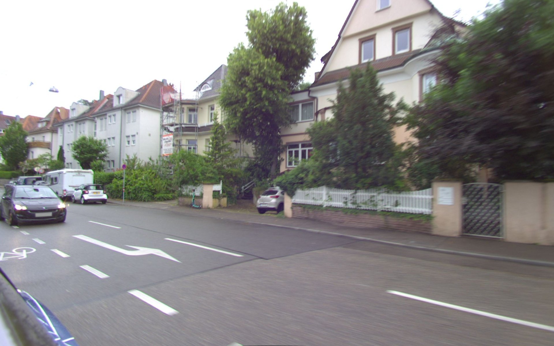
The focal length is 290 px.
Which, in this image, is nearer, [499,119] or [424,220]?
[499,119]

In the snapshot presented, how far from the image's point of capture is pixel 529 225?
795 centimetres

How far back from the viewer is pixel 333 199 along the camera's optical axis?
40.4ft

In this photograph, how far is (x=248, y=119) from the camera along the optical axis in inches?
812

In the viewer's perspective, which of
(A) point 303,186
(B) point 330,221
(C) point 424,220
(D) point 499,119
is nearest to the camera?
(D) point 499,119

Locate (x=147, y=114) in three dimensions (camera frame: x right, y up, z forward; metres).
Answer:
(-15.07, 6.70, 34.63)

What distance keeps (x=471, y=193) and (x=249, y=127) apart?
51.5ft

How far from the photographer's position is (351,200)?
11.7 meters

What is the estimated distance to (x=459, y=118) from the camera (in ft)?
27.0

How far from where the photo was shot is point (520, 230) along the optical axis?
807 cm

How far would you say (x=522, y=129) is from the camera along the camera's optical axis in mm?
7309

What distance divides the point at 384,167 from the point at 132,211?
14835 millimetres

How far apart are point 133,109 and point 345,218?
103 feet

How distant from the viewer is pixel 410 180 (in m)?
9.89

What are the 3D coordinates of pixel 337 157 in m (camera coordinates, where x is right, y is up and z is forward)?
(2.80, 0.62, 12.41)

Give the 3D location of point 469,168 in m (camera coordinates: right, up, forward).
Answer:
(7.76, 0.14, 11.35)

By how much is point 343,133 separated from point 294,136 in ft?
39.3

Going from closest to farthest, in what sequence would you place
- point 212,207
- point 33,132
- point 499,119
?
point 499,119, point 212,207, point 33,132

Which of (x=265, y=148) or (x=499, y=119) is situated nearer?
(x=499, y=119)

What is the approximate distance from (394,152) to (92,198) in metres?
21.7

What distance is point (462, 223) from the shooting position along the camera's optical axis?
8880 millimetres

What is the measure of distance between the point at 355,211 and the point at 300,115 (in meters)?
12.8
